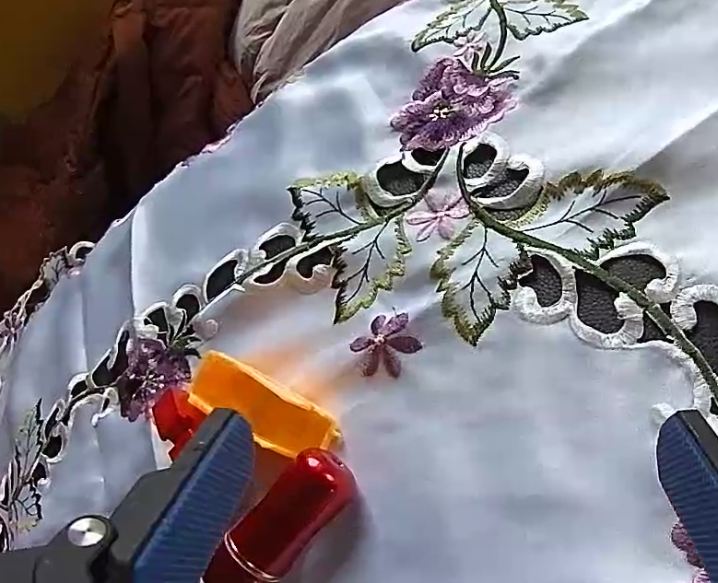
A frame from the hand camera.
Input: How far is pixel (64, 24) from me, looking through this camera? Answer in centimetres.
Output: approx. 70.0 centimetres
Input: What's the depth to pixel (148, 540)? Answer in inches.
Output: approx. 3.1 inches
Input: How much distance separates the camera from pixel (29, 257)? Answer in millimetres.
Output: approx. 559 millimetres
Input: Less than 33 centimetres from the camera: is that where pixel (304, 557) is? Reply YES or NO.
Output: YES
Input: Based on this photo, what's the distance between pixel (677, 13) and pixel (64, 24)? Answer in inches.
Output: approx. 32.1 inches
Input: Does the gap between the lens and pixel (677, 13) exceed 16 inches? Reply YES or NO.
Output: NO
